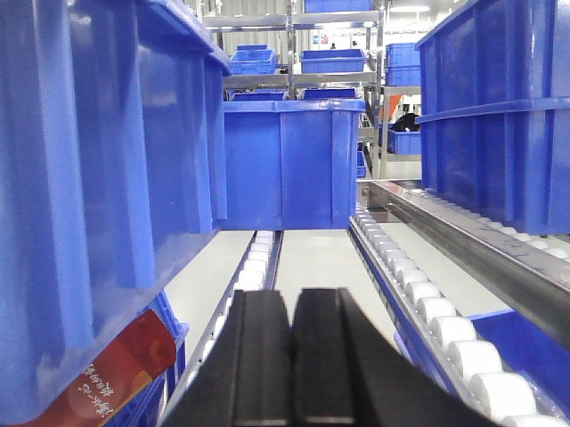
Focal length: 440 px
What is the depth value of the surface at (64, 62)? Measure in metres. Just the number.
0.164
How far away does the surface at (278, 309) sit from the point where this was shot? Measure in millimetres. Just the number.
104
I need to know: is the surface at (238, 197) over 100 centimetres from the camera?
no
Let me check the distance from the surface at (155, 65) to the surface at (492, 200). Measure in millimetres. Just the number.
538
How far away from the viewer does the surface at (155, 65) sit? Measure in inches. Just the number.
11.7
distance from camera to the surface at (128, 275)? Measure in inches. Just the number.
9.6
